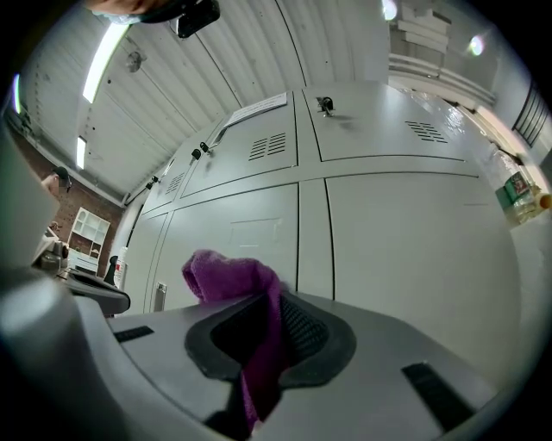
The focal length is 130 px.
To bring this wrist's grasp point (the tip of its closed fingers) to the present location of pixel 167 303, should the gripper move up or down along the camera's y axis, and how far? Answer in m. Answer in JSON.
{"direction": "down", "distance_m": 0.067}

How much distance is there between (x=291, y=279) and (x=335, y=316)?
0.173 ft

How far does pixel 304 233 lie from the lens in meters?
0.122

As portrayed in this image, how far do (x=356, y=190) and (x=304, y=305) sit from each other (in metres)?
0.119

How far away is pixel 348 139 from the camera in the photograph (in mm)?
153

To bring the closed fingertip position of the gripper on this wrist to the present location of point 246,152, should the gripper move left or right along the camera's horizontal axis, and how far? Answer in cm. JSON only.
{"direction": "left", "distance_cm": 4.8}

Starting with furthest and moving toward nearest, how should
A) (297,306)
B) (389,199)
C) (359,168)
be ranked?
(359,168) → (389,199) → (297,306)

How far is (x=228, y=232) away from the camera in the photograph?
0.513ft

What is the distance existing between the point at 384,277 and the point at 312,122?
26.1cm

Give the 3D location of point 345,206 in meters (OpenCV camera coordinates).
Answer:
(0.069, -0.018, 0.119)

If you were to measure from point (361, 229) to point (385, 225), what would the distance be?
0.024m

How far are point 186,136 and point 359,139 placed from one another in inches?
85.03

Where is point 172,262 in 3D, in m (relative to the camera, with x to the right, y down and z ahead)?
(-0.168, 0.061, 0.176)

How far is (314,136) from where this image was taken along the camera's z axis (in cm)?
17.9

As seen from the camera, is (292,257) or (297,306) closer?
(297,306)

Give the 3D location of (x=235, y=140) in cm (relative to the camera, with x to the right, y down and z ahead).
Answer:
(-9.5, -19.8, 26.9)

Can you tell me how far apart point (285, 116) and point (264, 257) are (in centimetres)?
30.1

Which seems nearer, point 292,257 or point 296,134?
point 292,257

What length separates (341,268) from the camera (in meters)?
0.098

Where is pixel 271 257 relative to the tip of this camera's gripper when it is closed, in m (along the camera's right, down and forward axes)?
(0.003, -0.021, 0.018)

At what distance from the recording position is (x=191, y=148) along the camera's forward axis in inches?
15.54

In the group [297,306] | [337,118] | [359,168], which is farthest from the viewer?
[337,118]

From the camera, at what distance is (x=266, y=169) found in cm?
18.1

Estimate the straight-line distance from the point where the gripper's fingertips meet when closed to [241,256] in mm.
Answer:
45

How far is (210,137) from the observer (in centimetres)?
35.7

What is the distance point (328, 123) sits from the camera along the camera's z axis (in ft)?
0.605

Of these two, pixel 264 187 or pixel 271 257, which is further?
pixel 264 187
